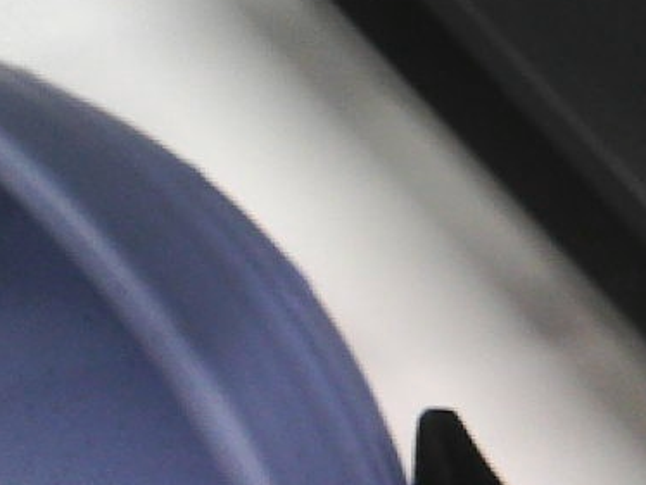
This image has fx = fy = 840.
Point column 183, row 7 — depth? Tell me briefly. The range from the camera to point column 183, row 7 is 281 mm.
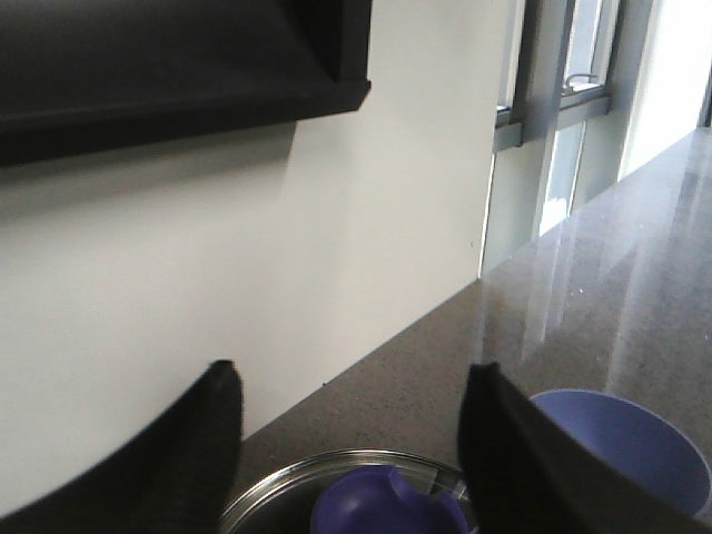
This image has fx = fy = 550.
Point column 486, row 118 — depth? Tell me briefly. The range from the camera to point column 486, row 118 is 682 mm.
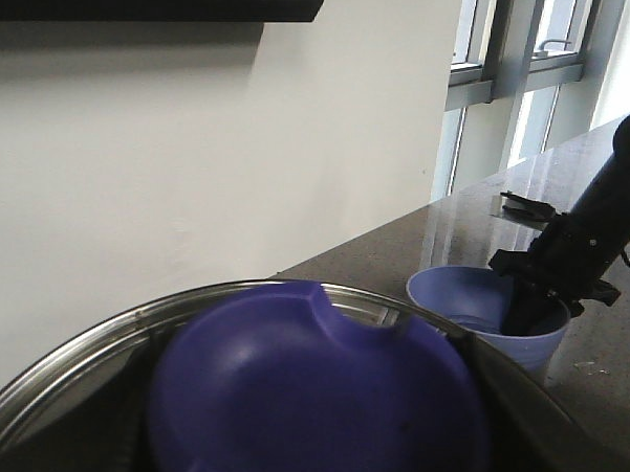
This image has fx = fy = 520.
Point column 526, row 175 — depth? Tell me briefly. The range from the camera to point column 526, row 175 is 1009 mm.
